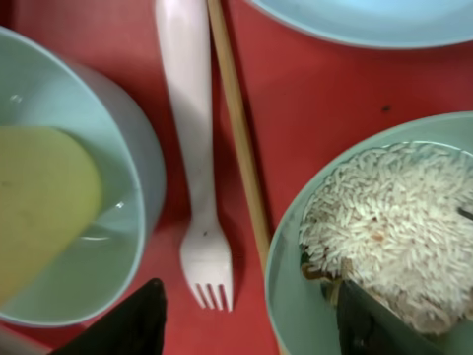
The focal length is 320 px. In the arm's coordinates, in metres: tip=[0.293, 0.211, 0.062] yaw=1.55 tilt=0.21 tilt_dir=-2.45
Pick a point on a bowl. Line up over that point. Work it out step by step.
Bowl: pixel (10, 85)
Spot straight below the gripper: (269, 215)
Error right in the image ≈ -0.115 m
Error up in the image ≈ 0.061 m
Image right, in the arm's axes = (cos(yaw), sin(yaw)) = (cos(1.55), sin(1.55)) = (0.021, 1.000)
Image up, in the arm's axes = (-sin(yaw), cos(yaw)) = (-1.000, 0.021)
Move = error right · image right + error up · image up = -0.115 · (0.021, 1.000) + 0.061 · (-1.000, 0.021) = (-0.063, -0.114) m
Goal = tip + move = (0.293, 0.211) + (-0.063, -0.114) = (0.230, 0.097) m
Length of the move = √((-0.063)² + (-0.114)²) = 0.130 m
Lined up to begin with (within 0.02 m)? 0.130 ≥ 0.02, so no
